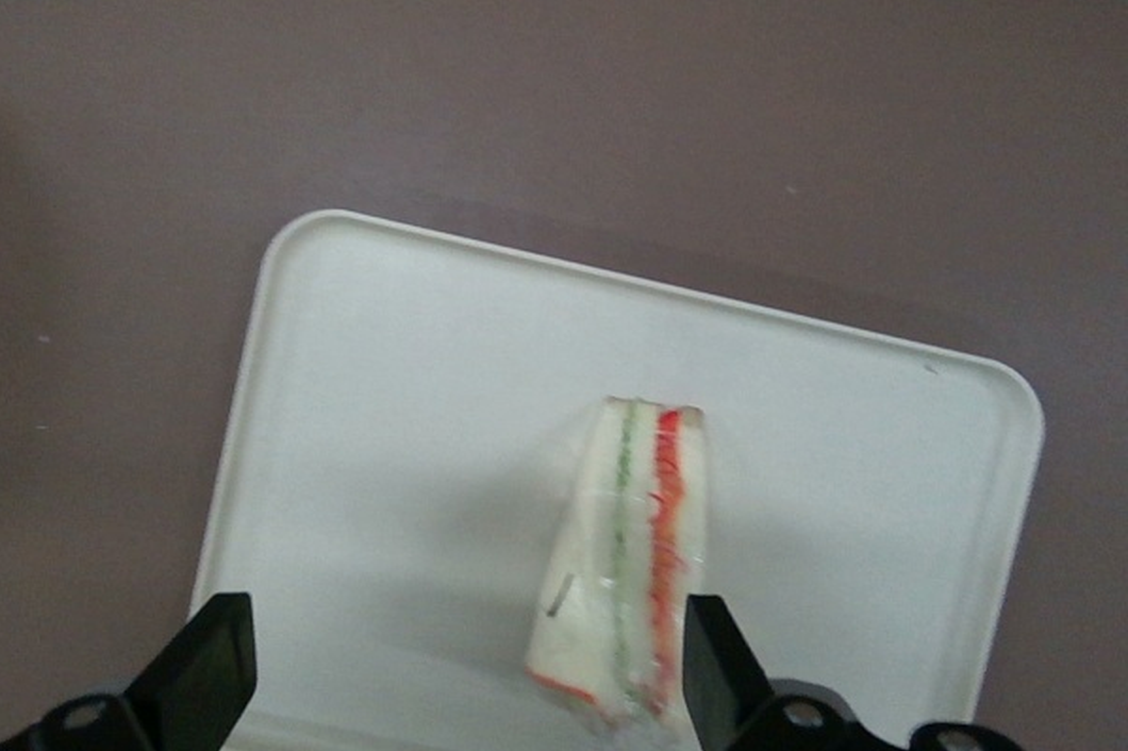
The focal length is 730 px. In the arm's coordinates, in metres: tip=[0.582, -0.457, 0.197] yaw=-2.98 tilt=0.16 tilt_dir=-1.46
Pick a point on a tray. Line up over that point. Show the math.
Tray: at (425, 374)
Spot straight below the gripper: (499, 476)
Gap right in the image ~ -0.035 m
Gap up in the image ~ 0.049 m
Image right, in the arm's axes = (cos(yaw), sin(yaw)) = (cos(-2.98), sin(-2.98)) = (-0.987, -0.161)
Image up, in the arm's axes = (-sin(yaw), cos(yaw)) = (0.161, -0.987)
Move = gap right * image right + gap up * image up = -0.035 * (-0.987, -0.161) + 0.049 * (0.161, -0.987) = (0.042, -0.043) m
Goal = tip + move = (0.582, -0.457) + (0.042, -0.043) = (0.624, -0.500) m
Length of the move = sqrt(0.042**2 + (-0.043)**2) = 0.060 m
Lined up to begin with (within 0.02 m)? 0.060 >= 0.02, so no
